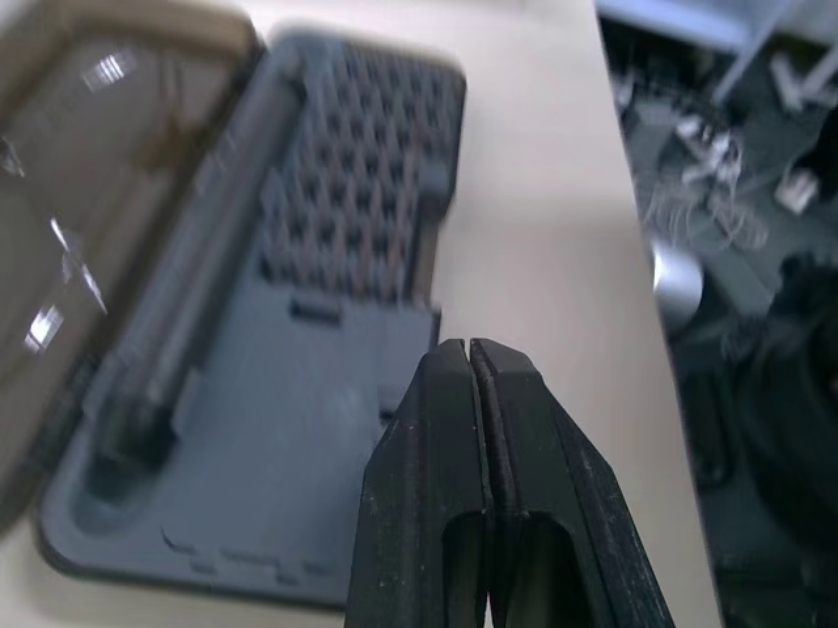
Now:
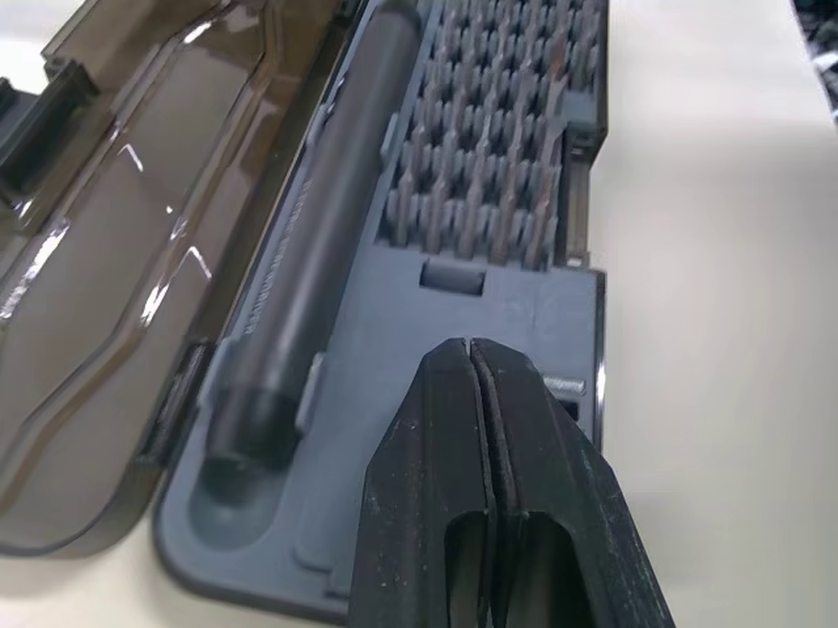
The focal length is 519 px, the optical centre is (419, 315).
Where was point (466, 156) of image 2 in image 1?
[336, 211]
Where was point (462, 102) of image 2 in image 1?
[336, 166]
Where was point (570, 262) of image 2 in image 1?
[416, 303]
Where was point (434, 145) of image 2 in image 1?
[308, 201]
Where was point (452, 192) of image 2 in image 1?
[322, 240]
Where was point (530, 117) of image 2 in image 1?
[392, 181]
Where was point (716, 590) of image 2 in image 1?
hidden
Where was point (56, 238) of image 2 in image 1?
out of view
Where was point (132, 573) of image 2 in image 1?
[8, 566]
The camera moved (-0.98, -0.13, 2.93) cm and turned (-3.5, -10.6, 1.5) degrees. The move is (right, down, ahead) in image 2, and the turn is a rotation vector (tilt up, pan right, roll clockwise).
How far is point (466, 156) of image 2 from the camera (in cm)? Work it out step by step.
Match in image 1: (336, 211)
Lens distortion: small
With the camera's turn undone = (336, 211) rotated by (3.5, 10.6, -1.5) degrees = (429, 180)
Parallax in x = 429 - 466 = -37 px
Pixels from centre = 429 - 419 = 10 px
Depth = (focal length * move right - pixels from centre * move ahead) / parallax = (519 * (-0.98) - 10 * 2.93) / (-37) = (-508.62 - 29.3) / (-37) = -537.92 / (-37) = 14.5 cm
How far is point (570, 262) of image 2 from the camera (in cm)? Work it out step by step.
Match in image 1: (416, 303)
Lens distortion: small
With the camera's turn undone = (416, 303) rotated by (3.5, 10.6, -1.5) degrees = (512, 269)
Parallax in x = 512 - 570 = -58 px
Pixels from centre = 512 - 419 = 93 px
Depth = (focal length * move right - pixels from centre * move ahead) / parallax = (519 * (-0.98) - 93 * 2.93) / (-58) = (-508.62 - 272.49) / (-58) = -781.11 / (-58) = 13.5 cm
